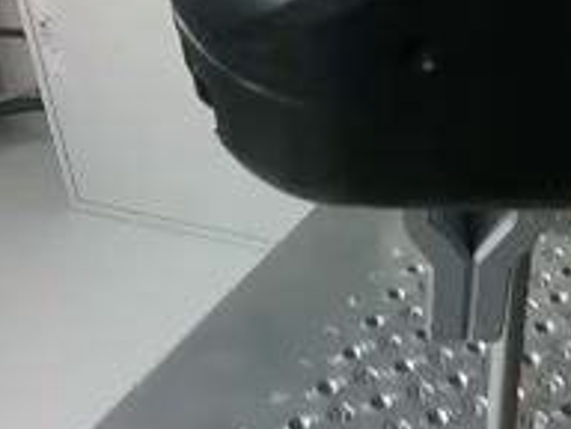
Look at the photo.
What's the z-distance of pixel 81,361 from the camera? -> 1.40 meters
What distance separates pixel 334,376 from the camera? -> 0.31 meters
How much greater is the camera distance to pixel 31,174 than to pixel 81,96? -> 0.30 meters
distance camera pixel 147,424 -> 0.30 meters
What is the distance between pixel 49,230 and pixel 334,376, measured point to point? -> 1.49 meters
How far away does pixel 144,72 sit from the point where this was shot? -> 1.54 meters
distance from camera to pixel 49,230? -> 1.73 meters
